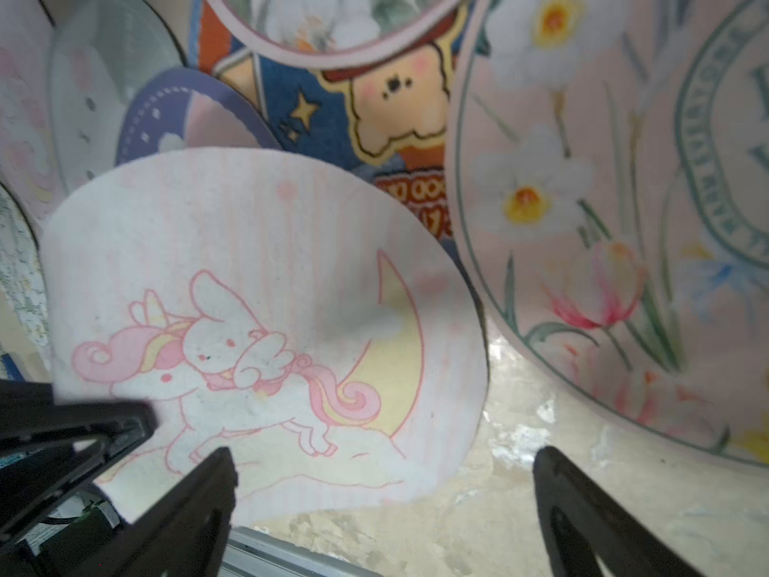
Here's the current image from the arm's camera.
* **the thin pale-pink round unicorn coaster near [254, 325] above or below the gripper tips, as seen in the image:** above
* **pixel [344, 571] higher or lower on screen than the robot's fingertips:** lower
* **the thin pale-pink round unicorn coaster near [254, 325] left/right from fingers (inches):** 2.1 to the left
